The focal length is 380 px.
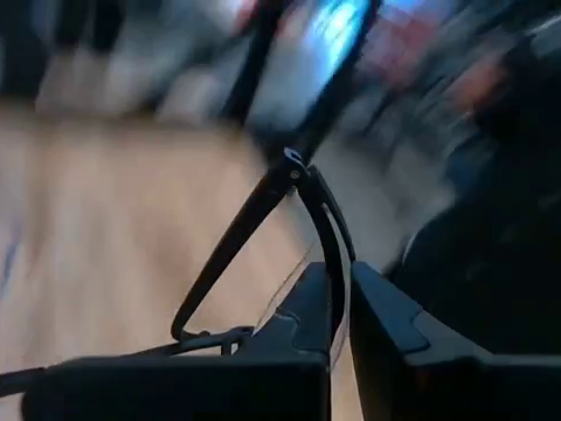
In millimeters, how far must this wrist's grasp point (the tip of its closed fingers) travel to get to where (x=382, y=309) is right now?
35

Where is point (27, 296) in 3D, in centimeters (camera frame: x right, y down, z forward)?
(-24.9, 8.5, 39.0)

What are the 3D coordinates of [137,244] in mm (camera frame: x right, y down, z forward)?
(-176, 43, 482)

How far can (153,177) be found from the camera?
22.60 inches

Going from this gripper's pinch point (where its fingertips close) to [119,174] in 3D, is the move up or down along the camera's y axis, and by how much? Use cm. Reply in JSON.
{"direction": "up", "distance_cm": 7.0}

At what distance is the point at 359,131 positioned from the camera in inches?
112.04

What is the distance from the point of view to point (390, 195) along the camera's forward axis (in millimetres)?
2447

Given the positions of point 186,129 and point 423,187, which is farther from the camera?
point 423,187

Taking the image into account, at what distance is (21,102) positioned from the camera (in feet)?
1.876

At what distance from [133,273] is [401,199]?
2246 millimetres

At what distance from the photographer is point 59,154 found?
532mm

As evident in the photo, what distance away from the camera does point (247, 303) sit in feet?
1.595

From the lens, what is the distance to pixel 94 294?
0.418 m

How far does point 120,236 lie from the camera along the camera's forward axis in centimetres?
48.1

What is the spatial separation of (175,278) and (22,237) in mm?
167

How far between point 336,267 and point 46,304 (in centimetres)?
39.2

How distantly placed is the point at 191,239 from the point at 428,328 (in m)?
0.479

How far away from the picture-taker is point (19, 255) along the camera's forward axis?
41.6cm

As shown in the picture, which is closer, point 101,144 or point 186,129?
point 101,144

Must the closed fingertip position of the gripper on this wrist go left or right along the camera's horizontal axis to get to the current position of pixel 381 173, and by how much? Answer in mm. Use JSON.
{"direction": "right", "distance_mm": 692}

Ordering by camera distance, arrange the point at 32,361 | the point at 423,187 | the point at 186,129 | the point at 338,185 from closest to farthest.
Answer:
the point at 32,361 < the point at 186,129 < the point at 338,185 < the point at 423,187

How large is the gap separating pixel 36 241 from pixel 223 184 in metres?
0.273

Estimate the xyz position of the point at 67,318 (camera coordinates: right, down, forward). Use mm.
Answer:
(-211, 108, 390)

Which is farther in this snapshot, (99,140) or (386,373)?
(99,140)

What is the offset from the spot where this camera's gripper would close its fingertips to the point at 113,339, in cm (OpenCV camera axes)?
(-18.6, 11.1, 28.5)

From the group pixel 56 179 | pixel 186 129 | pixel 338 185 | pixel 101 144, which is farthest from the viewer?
pixel 338 185

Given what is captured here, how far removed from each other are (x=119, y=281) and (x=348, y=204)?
1.829 meters
